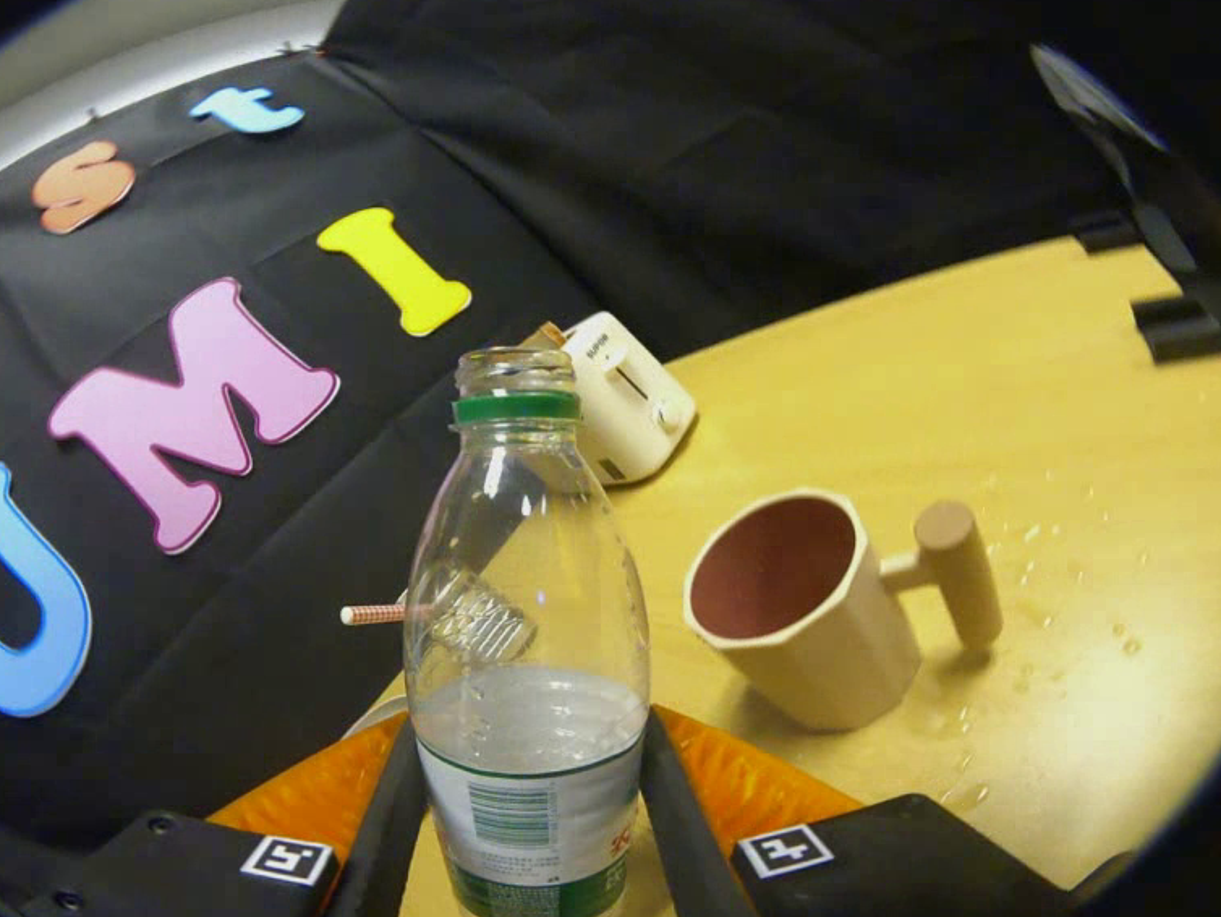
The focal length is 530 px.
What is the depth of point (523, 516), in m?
0.109
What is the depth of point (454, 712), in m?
0.105
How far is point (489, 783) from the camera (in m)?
0.101
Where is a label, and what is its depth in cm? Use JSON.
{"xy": [531, 844], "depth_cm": 10.1}
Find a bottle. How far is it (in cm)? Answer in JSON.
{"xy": [527, 627], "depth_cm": 10.5}
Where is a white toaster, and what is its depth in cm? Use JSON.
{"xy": [627, 392], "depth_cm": 47.8}
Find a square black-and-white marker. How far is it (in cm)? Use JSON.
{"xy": [284, 859], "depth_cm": 6.0}
